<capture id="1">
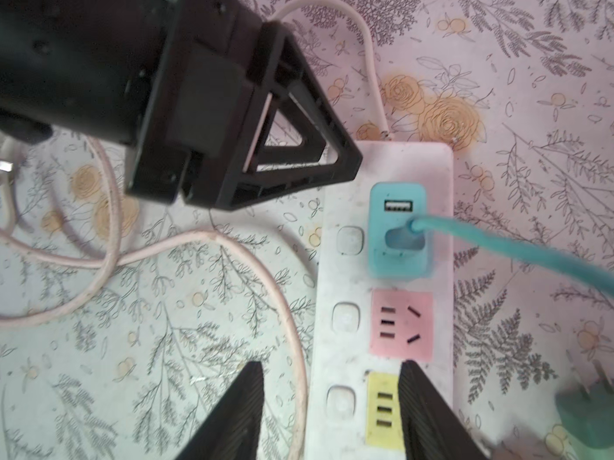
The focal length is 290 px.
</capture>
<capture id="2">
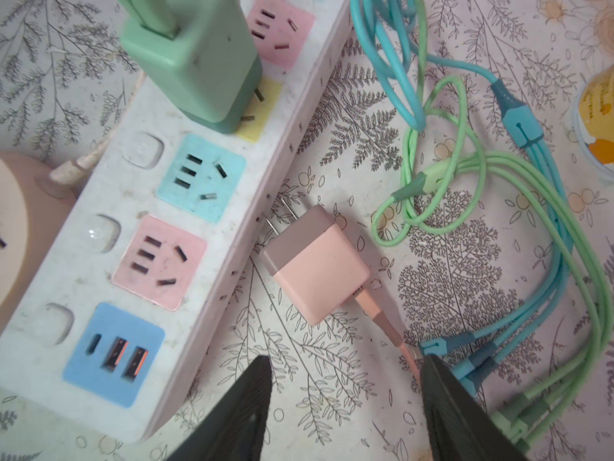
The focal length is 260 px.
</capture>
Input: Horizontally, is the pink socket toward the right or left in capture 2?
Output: left
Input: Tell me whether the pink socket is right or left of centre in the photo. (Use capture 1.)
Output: right
